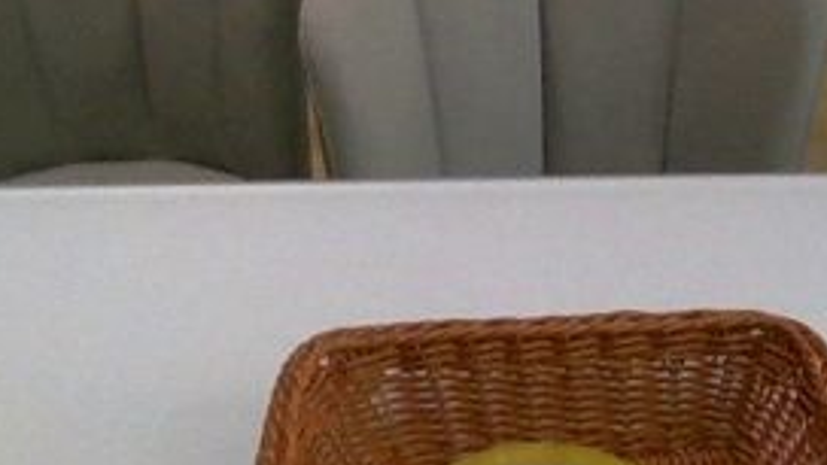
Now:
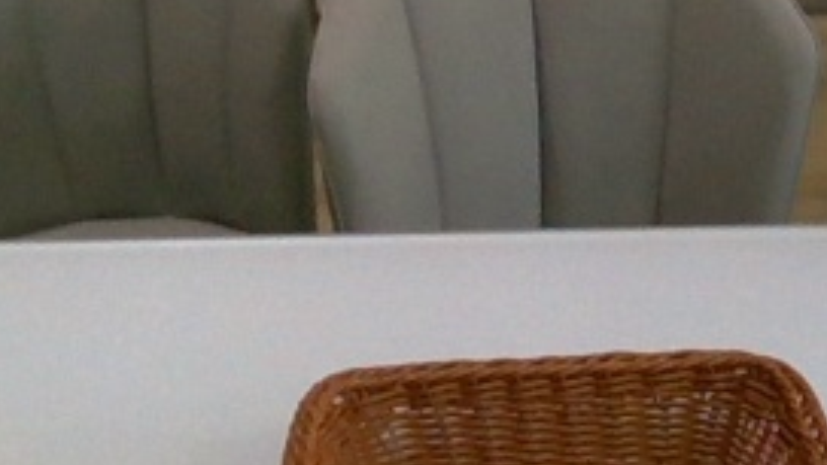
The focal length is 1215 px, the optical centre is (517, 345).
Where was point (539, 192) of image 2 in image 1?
[542, 137]
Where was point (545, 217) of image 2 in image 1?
[548, 163]
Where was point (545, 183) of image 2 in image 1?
[548, 128]
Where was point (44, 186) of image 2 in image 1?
[29, 129]
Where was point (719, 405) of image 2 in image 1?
[732, 369]
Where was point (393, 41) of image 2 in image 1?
out of view
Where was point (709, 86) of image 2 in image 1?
[721, 26]
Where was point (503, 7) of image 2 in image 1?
out of view
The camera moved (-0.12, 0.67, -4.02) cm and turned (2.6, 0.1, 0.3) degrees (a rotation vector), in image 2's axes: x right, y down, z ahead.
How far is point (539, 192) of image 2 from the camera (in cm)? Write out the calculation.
In image 1: (542, 137)
Lens distortion: small
With the camera's turn undone = (542, 137) rotated by (-2.6, -0.1, -0.3) degrees = (539, 193)
Disparity in y = 193 - 192 = 1 px, too small to triangulate
Depth ≈ 118.5 cm
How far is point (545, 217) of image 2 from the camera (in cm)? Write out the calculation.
In image 1: (548, 163)
Lens distortion: small
With the camera's turn undone = (548, 163) rotated by (-2.6, -0.1, -0.3) degrees = (545, 219)
Disparity in y = 219 - 217 = 2 px, too small to triangulate
Depth ≈ 120.2 cm
